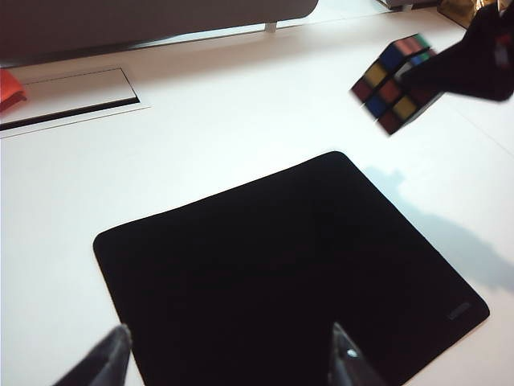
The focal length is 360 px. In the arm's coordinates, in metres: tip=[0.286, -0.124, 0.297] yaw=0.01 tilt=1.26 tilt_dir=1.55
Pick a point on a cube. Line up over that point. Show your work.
Cube: at (395, 85)
Where the gripper would land: below the image
Offset right in the image ≈ 0.125 m
Offset up in the image ≈ 0.245 m
Image right, in the arm's axes = (cos(yaw), sin(yaw)) = (cos(0.01), sin(0.01)) = (1.000, 0.010)
Image up, in the arm's axes = (-sin(yaw), cos(yaw)) = (-0.010, 1.000)
Move = offset right × image right + offset up × image up = 0.125 × (1.000, 0.010) + 0.245 × (-0.010, 1.000) = (0.123, 0.246) m
Goal = tip + move = (0.286, -0.124) + (0.123, 0.246) = (0.409, 0.122) m
Distance to move = √(0.123² + 0.246²) = 0.275 m
Already lined up (within 0.02 m)? 0.275 ≥ 0.02, so no
